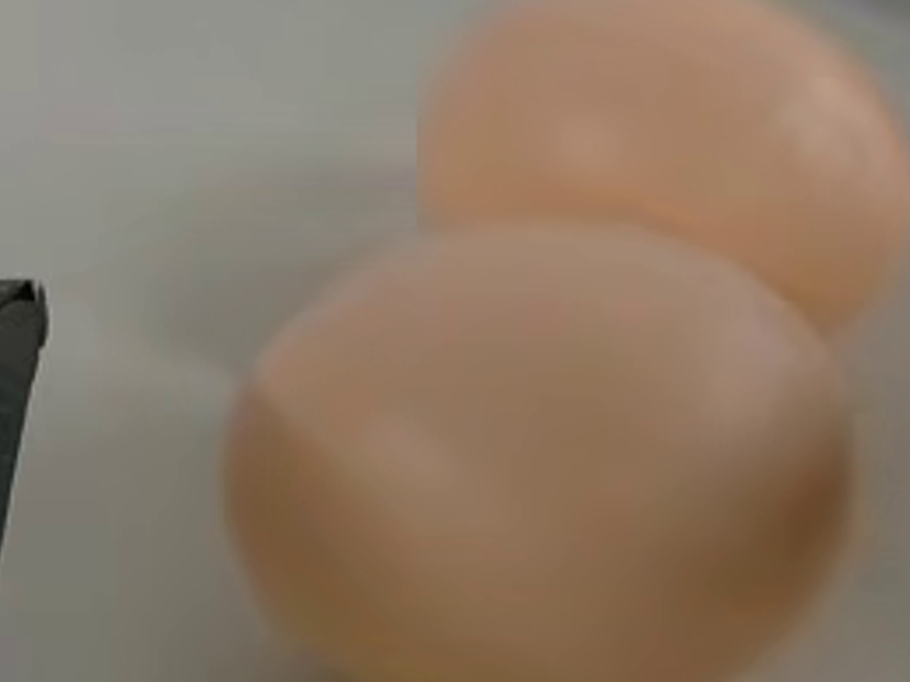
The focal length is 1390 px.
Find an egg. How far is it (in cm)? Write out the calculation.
Location: (537, 463)
Edges: (225, 475), (852, 475)
Apparent size = 852 - 225 = 627 px
Real size ≈ 4.8 cm
Distance = focal length × real size / apparent size = 1390 × 4.8 / 627 = 10.6 cm
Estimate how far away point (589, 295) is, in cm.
10.5
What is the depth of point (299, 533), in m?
0.10
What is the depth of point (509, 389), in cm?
10.0
